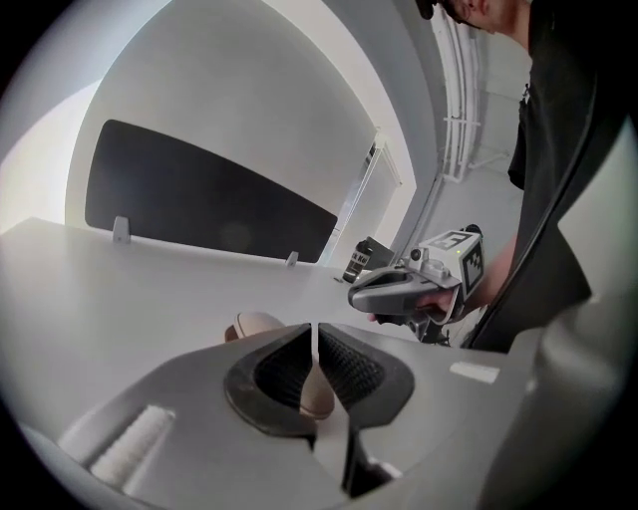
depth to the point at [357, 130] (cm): 78.7
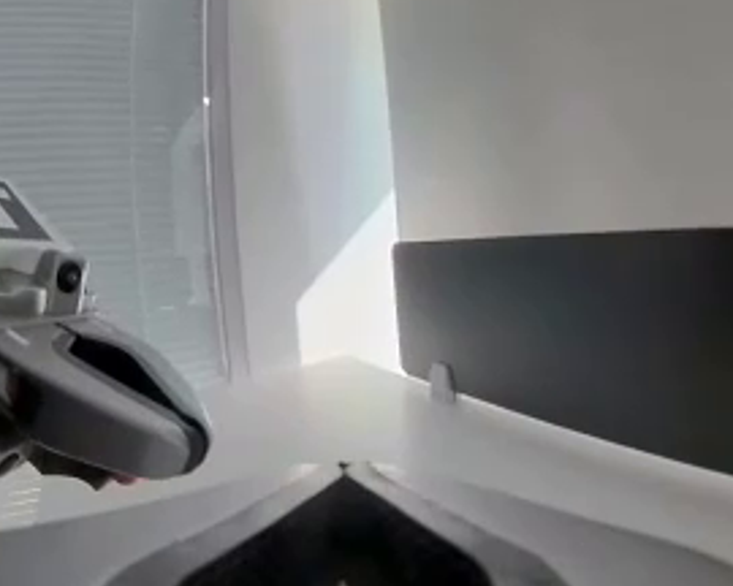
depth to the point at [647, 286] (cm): 37.0
